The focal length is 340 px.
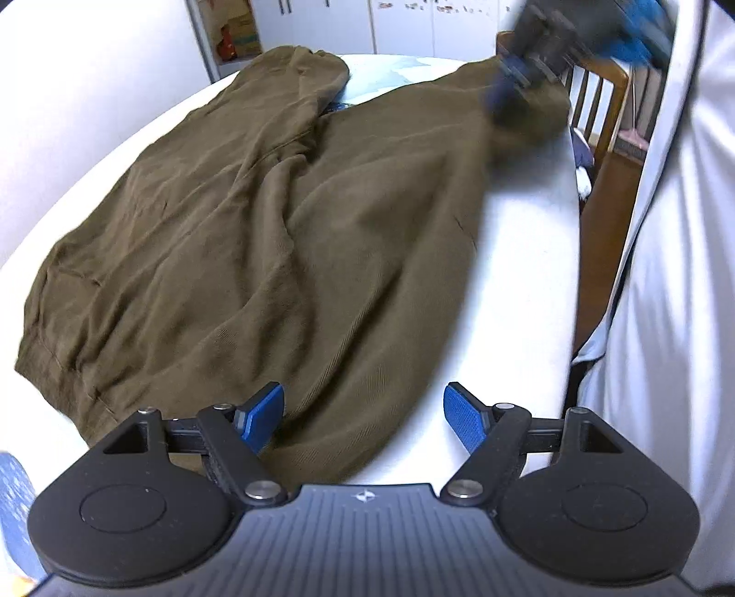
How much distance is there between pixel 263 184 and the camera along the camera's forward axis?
273 millimetres

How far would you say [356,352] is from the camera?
6.88 inches

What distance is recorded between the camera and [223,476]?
68 millimetres

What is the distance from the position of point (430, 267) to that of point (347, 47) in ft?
8.461

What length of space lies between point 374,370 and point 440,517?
0.377ft

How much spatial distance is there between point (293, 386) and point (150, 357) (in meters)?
0.106

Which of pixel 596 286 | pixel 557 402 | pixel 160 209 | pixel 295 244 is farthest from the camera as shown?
pixel 596 286

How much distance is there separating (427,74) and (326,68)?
18.1 cm

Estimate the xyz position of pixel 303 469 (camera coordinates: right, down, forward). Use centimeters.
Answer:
(-2.7, 7.2, 14.2)

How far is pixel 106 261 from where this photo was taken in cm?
27.9

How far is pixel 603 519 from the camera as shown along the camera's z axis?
0.044 metres

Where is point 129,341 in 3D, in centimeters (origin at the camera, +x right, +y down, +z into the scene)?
(-16.7, 2.3, 20.5)

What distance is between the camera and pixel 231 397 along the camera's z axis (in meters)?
0.167

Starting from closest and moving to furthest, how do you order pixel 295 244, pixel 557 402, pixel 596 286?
pixel 557 402 → pixel 295 244 → pixel 596 286

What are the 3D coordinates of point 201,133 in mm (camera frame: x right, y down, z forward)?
(-239, -259, 421)

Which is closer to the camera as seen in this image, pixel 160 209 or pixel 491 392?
pixel 491 392

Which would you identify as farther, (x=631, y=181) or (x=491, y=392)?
(x=631, y=181)

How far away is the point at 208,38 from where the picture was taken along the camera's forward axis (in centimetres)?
210.5

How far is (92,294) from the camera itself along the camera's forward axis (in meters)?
0.248

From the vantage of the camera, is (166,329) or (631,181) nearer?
(166,329)

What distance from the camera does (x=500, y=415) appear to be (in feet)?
0.330

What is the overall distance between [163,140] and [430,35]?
81.72 inches

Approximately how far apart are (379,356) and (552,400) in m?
0.096
